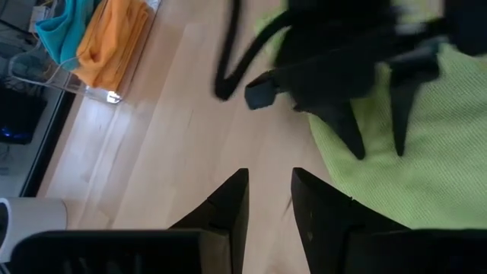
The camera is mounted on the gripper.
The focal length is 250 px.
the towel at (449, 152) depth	7.7 in
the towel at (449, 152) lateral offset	right 6.0 in
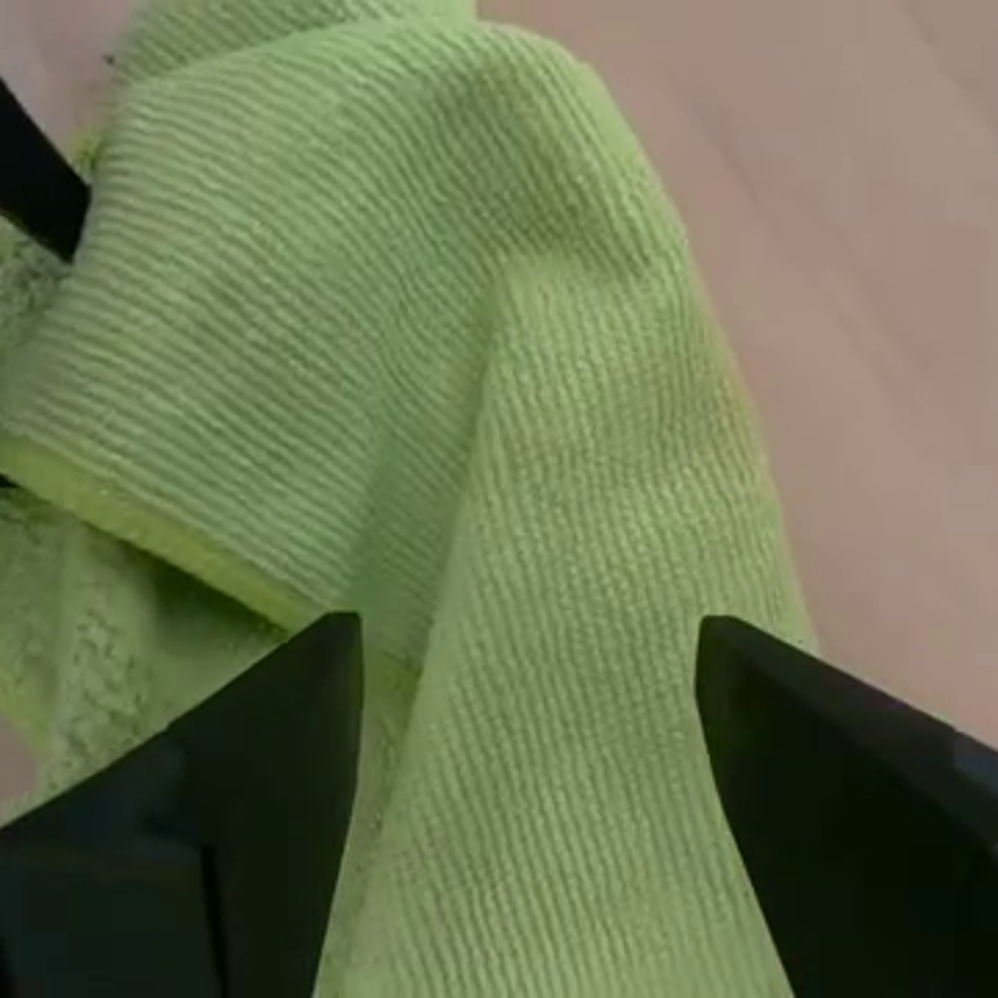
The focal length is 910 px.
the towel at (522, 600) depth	5.1 in
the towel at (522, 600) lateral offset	left 0.1 in
